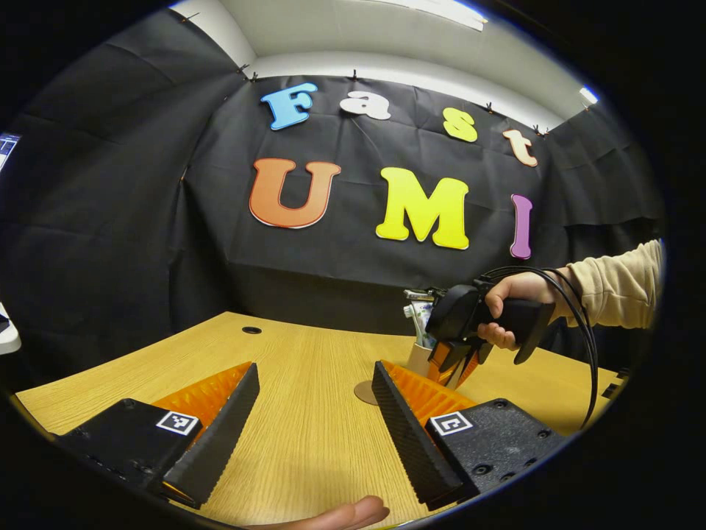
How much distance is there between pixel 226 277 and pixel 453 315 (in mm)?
639

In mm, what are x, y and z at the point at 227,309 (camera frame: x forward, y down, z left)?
(653, 163, 396)

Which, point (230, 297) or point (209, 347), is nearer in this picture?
point (209, 347)

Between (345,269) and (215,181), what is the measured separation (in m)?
0.542

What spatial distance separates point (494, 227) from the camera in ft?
2.679

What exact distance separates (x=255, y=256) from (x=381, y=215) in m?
0.436

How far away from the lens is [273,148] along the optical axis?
722mm

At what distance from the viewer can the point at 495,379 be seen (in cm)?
39.9

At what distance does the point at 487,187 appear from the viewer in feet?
2.758

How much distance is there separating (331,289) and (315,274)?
0.241ft

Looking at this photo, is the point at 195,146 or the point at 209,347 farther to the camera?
the point at 195,146

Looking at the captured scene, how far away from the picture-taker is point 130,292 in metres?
0.402

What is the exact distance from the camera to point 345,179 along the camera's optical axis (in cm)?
75.6

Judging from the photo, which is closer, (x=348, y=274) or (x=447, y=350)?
(x=447, y=350)

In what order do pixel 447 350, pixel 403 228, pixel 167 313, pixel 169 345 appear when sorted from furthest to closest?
pixel 403 228, pixel 167 313, pixel 169 345, pixel 447 350

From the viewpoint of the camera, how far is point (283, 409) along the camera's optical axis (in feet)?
0.791

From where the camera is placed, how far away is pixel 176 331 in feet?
1.803

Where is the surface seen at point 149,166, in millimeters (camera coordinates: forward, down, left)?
(415, -332, 566)

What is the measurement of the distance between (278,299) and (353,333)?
0.855ft

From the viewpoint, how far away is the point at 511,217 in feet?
2.703

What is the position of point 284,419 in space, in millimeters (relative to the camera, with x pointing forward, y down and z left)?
(218, 217, 76)

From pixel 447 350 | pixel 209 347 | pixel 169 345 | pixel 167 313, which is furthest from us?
pixel 167 313

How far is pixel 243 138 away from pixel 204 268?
1.823 ft
